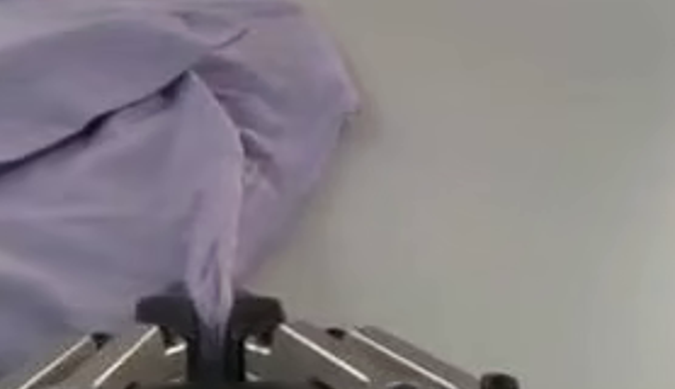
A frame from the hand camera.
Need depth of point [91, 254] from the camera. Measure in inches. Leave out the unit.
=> 10.2
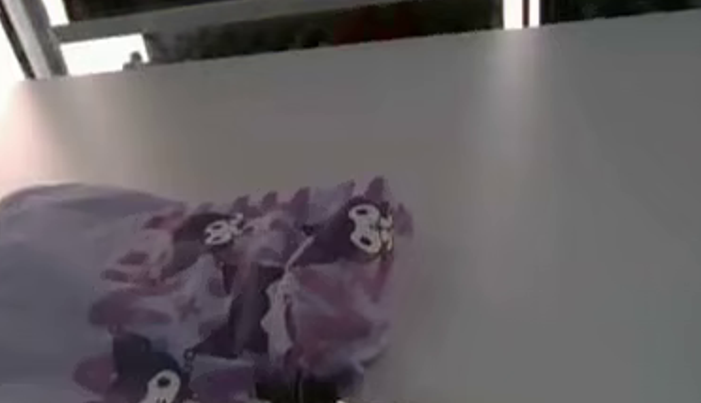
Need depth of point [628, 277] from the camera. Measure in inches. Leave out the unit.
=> 10.7
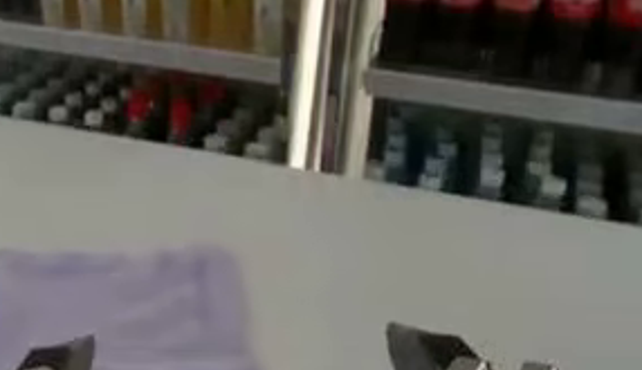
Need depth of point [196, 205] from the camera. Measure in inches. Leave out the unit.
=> 20.3
